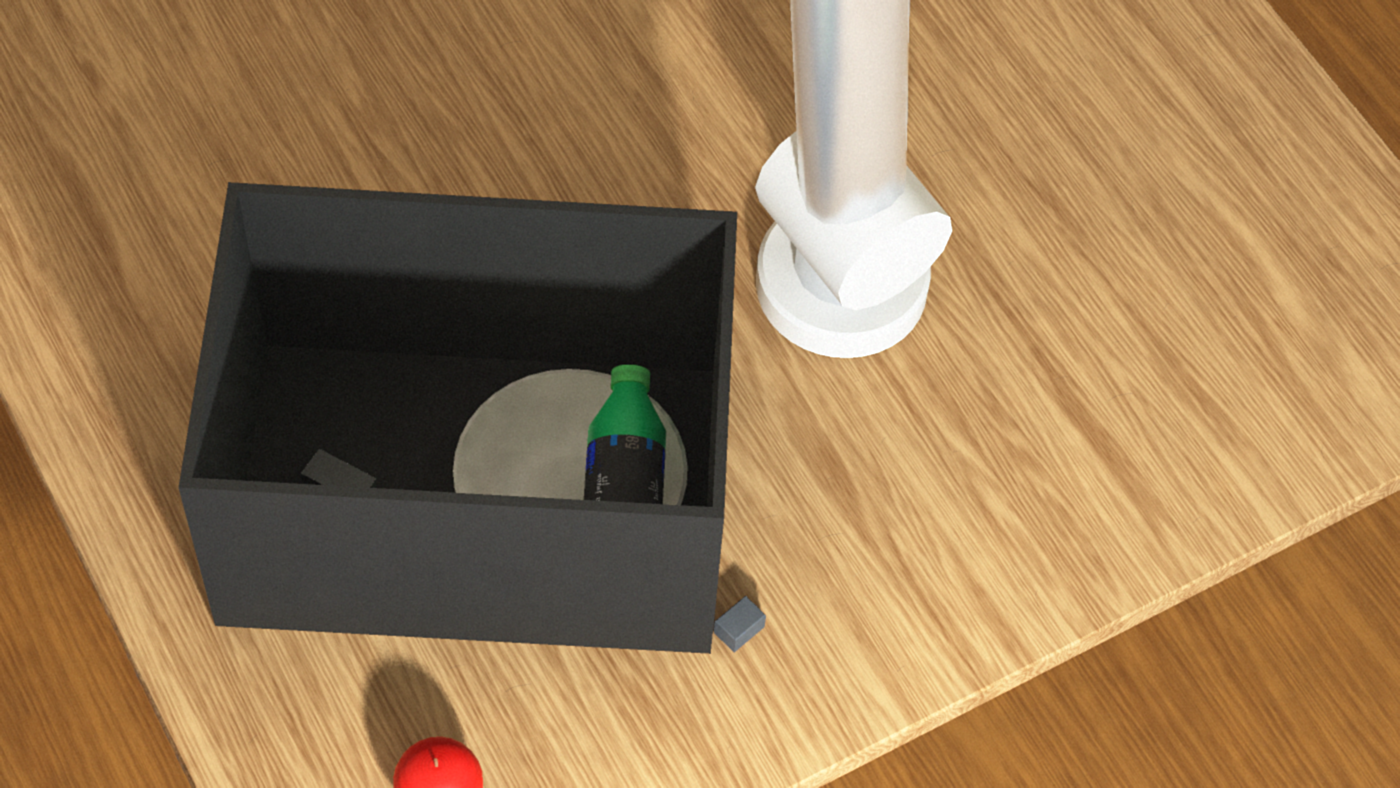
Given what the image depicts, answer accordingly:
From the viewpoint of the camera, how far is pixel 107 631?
2.73 m

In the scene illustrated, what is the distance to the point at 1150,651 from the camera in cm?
277.0

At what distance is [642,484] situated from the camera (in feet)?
6.54

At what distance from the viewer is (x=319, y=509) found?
1.88m

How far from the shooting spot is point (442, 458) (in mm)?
2126

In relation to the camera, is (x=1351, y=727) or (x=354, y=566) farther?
(x=1351, y=727)

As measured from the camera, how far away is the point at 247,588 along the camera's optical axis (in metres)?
1.99

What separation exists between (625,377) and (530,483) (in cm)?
13.4

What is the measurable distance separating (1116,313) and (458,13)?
2.085ft

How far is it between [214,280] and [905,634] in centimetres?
59.1

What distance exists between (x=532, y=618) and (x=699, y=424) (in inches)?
9.33

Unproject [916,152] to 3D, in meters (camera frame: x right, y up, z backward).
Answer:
(0.186, 0.208, -2.302)

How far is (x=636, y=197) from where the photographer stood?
2266mm

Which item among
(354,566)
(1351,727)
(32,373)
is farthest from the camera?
(1351,727)

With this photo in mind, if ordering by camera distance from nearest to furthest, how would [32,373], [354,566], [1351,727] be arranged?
[354,566] < [32,373] < [1351,727]

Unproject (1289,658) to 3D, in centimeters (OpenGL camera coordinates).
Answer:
(61.1, -27.4, -277.2)

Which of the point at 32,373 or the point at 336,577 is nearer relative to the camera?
the point at 336,577

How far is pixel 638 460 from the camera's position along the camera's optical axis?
2.00 metres

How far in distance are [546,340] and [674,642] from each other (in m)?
0.28

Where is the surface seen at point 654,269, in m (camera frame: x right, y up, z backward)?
(-0.035, 0.096, -2.052)

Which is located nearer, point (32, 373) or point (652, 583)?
point (652, 583)

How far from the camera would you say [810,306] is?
2.17m

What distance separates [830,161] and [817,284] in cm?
18.8
